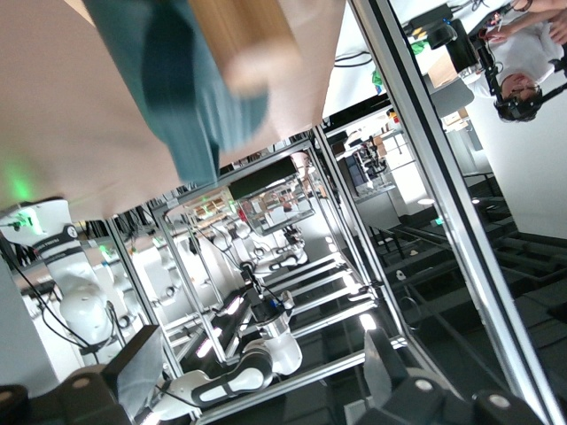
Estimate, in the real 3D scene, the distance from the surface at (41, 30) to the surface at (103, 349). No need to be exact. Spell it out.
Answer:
ninety-four centimetres
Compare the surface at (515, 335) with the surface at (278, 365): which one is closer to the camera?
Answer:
the surface at (515, 335)
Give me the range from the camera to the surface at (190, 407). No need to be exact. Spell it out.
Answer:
one hundred ten centimetres
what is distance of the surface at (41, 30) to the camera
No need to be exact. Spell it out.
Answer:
forty-three centimetres
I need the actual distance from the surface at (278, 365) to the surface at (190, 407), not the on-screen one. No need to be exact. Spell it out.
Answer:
thirty-five centimetres
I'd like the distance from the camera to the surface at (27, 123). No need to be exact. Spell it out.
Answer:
sixty-one centimetres
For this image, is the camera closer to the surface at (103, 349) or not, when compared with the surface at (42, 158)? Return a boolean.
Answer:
false
